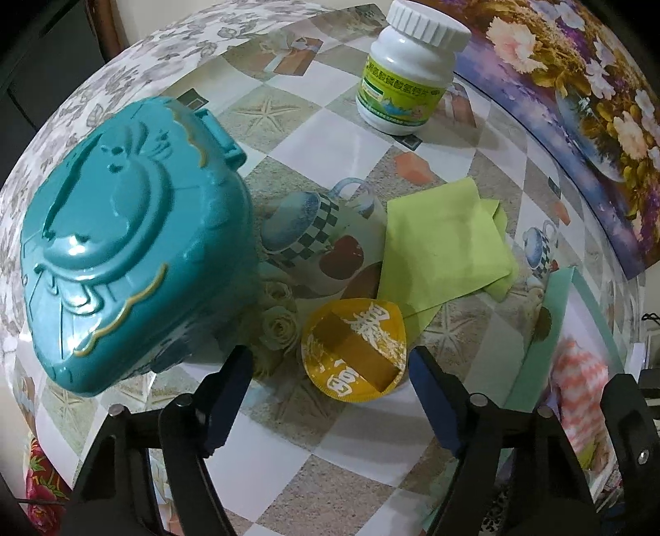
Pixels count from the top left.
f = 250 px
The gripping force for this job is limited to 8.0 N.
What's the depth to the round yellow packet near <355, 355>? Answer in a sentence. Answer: The camera's distance to the round yellow packet near <355, 355> comes out to 0.112 m.
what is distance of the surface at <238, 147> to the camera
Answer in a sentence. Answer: From the lens, the surface at <238, 147> is about 0.058 m away.
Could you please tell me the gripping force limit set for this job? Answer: 8.0 N
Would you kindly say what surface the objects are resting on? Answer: A table with a checked, patterned covering
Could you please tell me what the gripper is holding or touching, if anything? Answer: It doesn't appear to be holding anything; a round yellow packet is between its fingers.
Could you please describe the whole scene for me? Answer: A camera looks down at a table with a patterned covering, with dark gripper fingers at the lower edge of the view. A teal plastic case, a white-capped bottle, a folded lime-green cloth and a round yellow packet are on the table. A floral picture or panel is at the upper right, and an open container with a pink and white checked item is at the lower right.
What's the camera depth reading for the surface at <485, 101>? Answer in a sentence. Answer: The camera depth at the surface at <485, 101> is 0.208 m.
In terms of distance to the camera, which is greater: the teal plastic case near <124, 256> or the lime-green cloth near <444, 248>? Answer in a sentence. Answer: When the teal plastic case near <124, 256> and the lime-green cloth near <444, 248> are compared by camera distance, the farther is the lime-green cloth.
